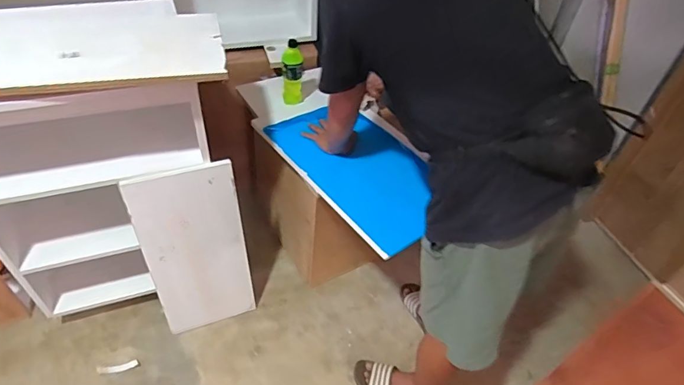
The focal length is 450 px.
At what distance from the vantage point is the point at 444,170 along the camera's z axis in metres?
0.878

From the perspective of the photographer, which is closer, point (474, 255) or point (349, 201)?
point (474, 255)

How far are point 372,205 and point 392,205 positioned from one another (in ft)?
0.188

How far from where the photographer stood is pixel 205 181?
1.261 meters

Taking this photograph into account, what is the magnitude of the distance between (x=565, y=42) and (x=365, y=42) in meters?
1.499

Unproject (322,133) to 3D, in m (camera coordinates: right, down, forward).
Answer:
(-0.058, -0.179, 1.374)

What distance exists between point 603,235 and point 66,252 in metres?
2.118

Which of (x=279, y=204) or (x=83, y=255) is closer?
(x=83, y=255)

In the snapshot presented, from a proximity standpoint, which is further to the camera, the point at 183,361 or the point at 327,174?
the point at 183,361

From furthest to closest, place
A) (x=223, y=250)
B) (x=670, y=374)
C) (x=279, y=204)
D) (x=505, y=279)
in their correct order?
(x=279, y=204), (x=223, y=250), (x=670, y=374), (x=505, y=279)

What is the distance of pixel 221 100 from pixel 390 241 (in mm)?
934

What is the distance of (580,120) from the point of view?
0.760 meters

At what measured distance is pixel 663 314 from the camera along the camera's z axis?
1.079m

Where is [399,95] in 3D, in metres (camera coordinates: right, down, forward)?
(0.117, -0.196, 0.909)

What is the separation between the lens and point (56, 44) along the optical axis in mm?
1033

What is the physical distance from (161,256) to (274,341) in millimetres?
513

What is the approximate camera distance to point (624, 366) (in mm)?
1162

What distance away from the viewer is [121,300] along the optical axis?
63.48 inches

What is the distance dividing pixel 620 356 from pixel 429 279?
59.8 centimetres

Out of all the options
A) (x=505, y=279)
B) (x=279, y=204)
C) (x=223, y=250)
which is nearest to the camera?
(x=505, y=279)

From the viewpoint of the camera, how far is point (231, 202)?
132.3 cm

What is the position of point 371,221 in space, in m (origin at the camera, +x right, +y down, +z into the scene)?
(0.078, 0.076, 1.185)

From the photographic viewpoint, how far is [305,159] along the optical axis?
130.6 cm
